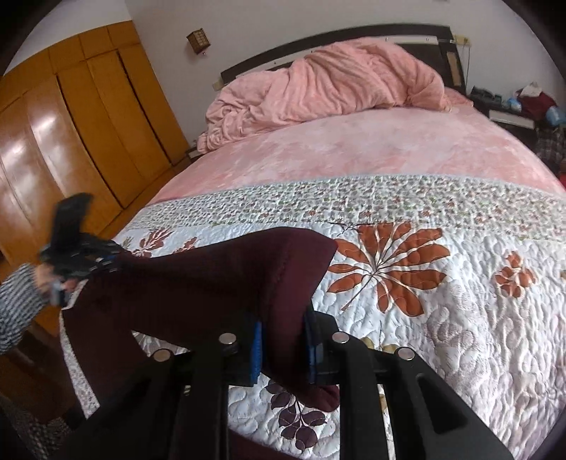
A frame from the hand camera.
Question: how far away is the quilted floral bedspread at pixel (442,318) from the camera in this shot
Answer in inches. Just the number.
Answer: 6.6

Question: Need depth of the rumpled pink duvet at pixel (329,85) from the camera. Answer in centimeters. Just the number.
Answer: 91.3

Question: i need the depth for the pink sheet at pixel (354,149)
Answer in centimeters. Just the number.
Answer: 55.0

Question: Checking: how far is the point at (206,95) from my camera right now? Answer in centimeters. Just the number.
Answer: 176.3

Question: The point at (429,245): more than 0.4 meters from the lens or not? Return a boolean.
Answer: false

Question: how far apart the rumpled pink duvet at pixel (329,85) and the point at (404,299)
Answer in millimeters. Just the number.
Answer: 1135

